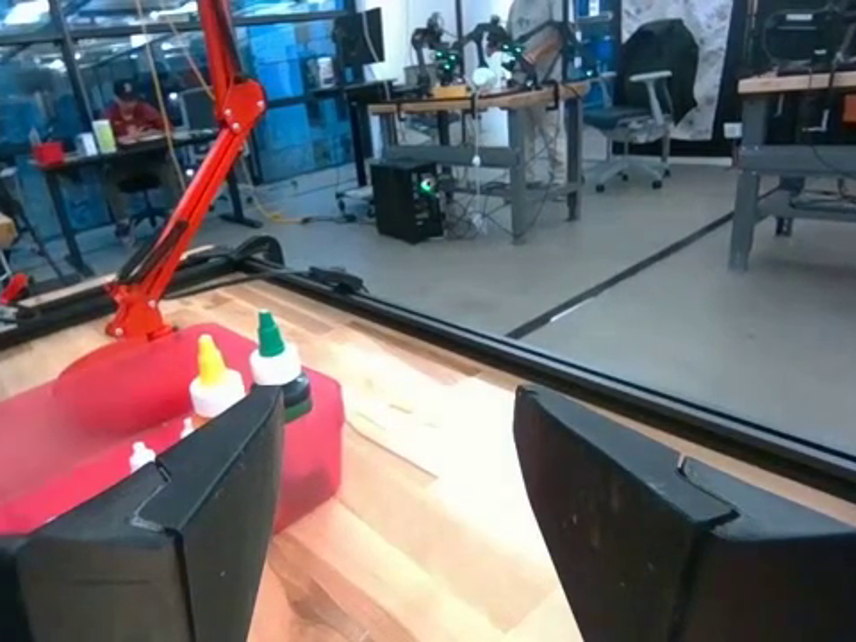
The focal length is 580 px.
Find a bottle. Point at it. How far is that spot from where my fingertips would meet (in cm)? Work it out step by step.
Where the fingertips would meet: at (412, 421), depth ~ 10.9 cm
Bottle: at (277, 366), depth ~ 31.8 cm
Forward = object depth - fingertip depth = 31.8 - 10.9 = 20.9 cm
Right of the fingertips ~ -5.3 cm
Down from the fingertips ~ 0.5 cm
Total distance = sqrt(forward**2 + right**2 + down**2) = sqrt(20.9**2 + (-5.3)**2 + 0.5**2) = 21.6 cm
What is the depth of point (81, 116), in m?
3.52
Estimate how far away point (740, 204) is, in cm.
254.4
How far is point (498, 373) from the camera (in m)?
0.46
